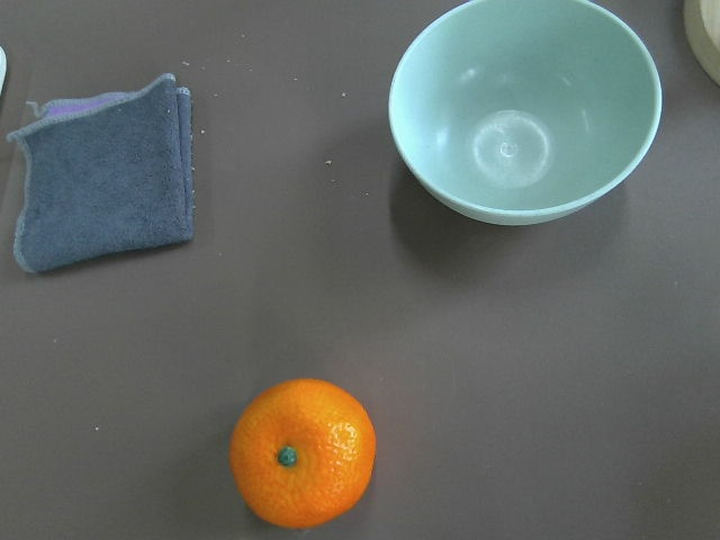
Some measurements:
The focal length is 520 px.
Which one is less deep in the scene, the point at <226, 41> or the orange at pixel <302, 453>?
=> The orange at pixel <302, 453>.
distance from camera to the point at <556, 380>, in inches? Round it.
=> Roughly 11 inches.
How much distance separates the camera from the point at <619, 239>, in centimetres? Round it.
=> Roughly 29 centimetres.
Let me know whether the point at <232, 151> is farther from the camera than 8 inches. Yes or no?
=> Yes.
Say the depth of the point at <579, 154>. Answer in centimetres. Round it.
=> Roughly 30 centimetres.
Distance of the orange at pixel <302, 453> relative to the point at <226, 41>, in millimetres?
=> Roughly 305 millimetres.
